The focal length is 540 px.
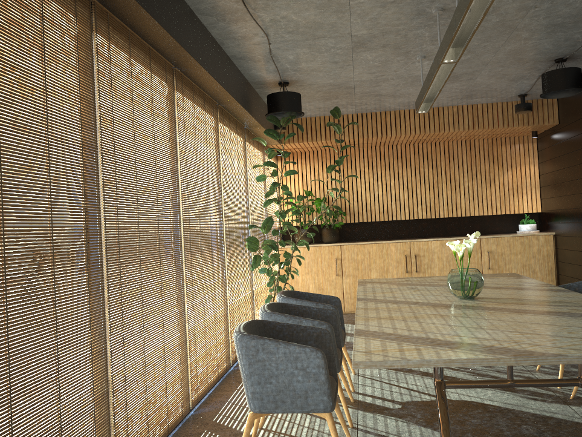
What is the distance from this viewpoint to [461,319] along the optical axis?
3489 mm

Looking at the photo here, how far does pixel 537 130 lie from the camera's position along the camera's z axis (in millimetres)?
9282

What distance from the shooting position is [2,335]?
235 cm

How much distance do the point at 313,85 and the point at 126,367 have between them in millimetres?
4836

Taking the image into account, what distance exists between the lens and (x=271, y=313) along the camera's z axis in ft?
14.2

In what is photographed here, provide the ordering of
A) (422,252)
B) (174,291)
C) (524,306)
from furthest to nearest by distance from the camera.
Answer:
(422,252) → (174,291) → (524,306)

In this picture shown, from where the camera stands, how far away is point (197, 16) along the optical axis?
4738mm

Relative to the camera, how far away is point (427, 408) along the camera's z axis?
4.52 m

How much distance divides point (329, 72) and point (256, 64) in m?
1.01

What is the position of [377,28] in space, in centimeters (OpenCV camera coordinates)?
(85, -186, 526)

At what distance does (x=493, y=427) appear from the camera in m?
4.03

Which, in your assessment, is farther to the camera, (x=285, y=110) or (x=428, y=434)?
(x=285, y=110)

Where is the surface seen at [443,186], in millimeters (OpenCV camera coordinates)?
(2874, -610, 10072)

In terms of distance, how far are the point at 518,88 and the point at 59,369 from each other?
24.4 ft

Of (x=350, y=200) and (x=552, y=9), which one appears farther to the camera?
(x=350, y=200)

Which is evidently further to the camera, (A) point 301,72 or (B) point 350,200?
(B) point 350,200

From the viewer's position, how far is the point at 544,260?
9243mm

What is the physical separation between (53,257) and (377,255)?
24.3 feet

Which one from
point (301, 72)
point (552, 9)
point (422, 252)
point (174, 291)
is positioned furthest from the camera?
point (422, 252)

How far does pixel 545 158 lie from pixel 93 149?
27.8 feet

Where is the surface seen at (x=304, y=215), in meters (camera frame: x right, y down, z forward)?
(0.28, -0.07, 10.61)

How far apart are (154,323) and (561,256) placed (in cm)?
747

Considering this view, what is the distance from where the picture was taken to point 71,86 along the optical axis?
3032 millimetres
